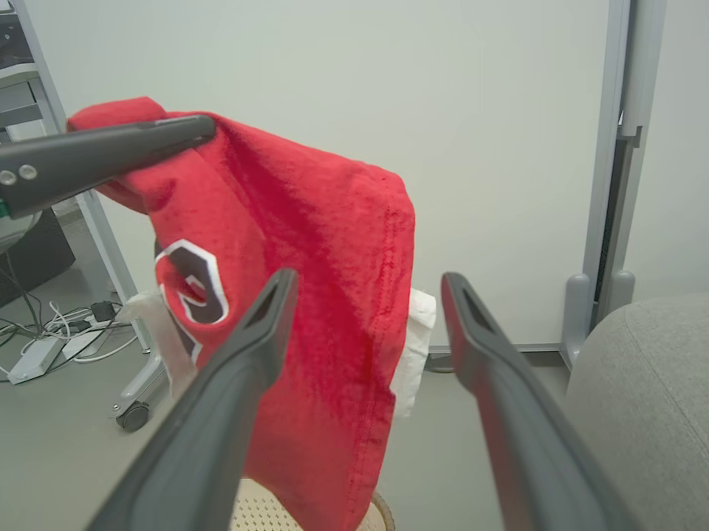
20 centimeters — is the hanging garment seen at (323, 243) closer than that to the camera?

Yes.

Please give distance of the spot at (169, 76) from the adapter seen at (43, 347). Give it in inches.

Roughly 38.5 inches.

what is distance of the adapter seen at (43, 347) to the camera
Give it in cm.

I'd estimate 111.0 centimeters.

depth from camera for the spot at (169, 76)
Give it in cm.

Its depth is about 62.6 centimeters.

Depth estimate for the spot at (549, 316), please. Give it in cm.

The depth is 70.3 centimeters.

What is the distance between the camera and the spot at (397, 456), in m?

Roughly 0.647 meters.

